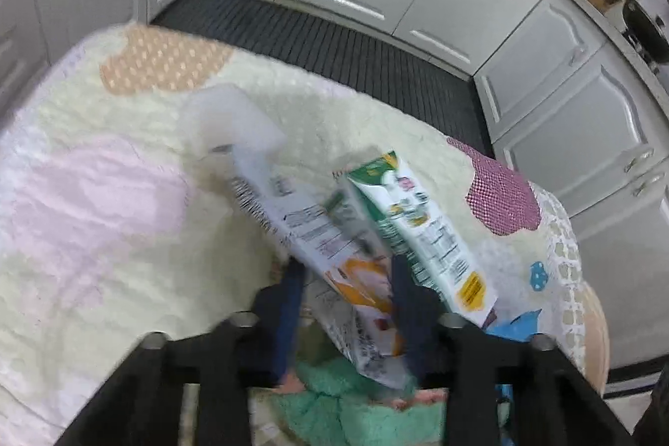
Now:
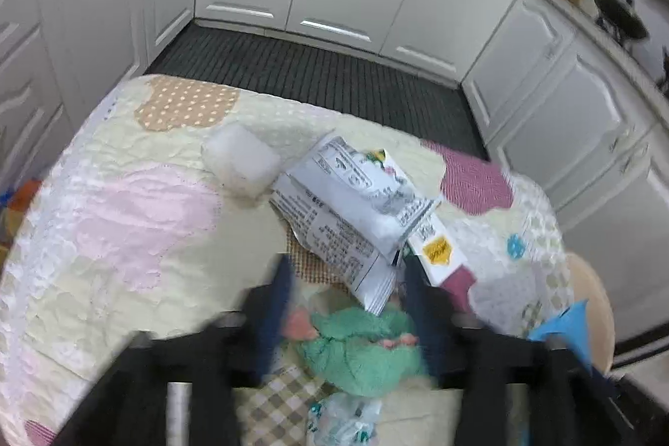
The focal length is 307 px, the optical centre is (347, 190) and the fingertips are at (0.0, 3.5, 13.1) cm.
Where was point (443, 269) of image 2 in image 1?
[477, 316]
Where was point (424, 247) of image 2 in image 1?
[459, 290]
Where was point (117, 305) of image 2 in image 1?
[53, 321]
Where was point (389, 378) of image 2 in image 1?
[394, 445]
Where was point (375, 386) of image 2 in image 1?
out of view
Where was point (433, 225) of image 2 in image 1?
[459, 249]
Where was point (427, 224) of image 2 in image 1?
[453, 247]
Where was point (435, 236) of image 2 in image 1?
[467, 272]
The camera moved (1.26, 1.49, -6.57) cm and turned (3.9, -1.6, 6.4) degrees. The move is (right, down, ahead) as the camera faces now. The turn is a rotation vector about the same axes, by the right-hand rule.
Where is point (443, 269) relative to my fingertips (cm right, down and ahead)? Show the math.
Match in image 1: (477, 316)
Lens distortion: too large to triangulate
Estimated depth ≈ 21.3 cm
Right of the camera ≈ 7.1 cm
Down from the camera ≈ 5.8 cm
From the fingertips = (right, down, depth) - fingertips = (7.1, 5.8, 21.3) - (0.0, 3.5, 13.1) = (7.1, 2.3, 8.2) cm
Between the fingers? no
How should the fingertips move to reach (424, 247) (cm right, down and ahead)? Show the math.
Match in image 1: (459, 290)
Lens distortion: too large to triangulate
Estimated depth ≈ 21.8 cm
Right of the camera ≈ 5.7 cm
Down from the camera ≈ 4.2 cm
From the fingertips = (right, down, depth) - fingertips = (5.7, 4.2, 21.8) - (0.0, 3.5, 13.1) = (5.7, 0.7, 8.7) cm
Between the fingers? no
